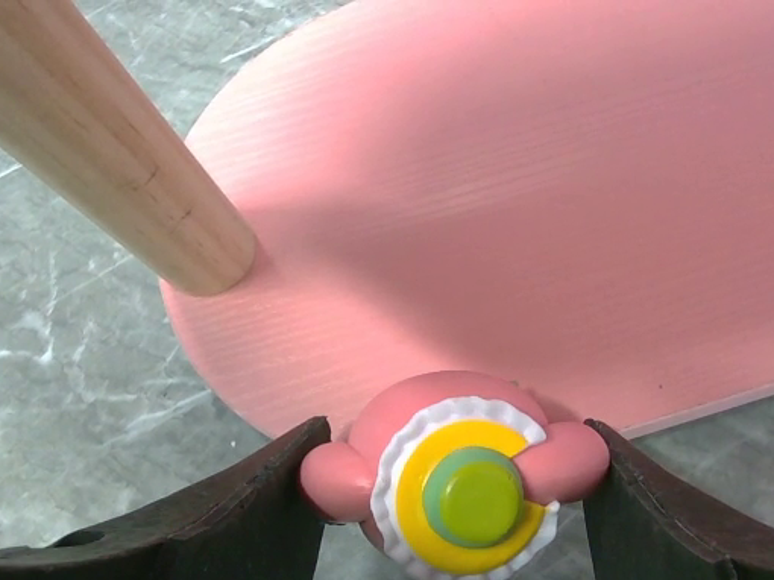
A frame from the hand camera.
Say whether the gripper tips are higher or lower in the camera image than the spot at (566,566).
The gripper tips are higher in the camera image.

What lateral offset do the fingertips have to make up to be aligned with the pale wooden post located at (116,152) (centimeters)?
About 6.7 cm to the left, I think.

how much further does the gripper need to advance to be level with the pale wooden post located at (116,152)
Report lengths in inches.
1.0 in.

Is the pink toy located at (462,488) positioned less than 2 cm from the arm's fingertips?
no

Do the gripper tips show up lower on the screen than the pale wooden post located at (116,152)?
Yes.

